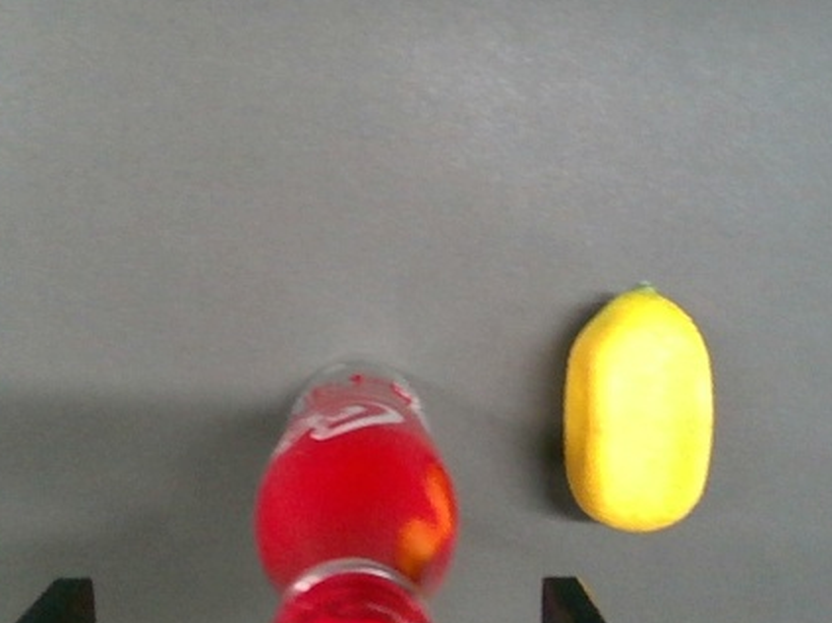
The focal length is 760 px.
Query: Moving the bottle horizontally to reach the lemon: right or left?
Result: right
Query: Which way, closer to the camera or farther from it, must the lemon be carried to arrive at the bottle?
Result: closer
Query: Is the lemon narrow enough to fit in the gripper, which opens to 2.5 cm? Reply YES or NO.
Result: NO
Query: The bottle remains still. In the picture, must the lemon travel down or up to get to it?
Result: down
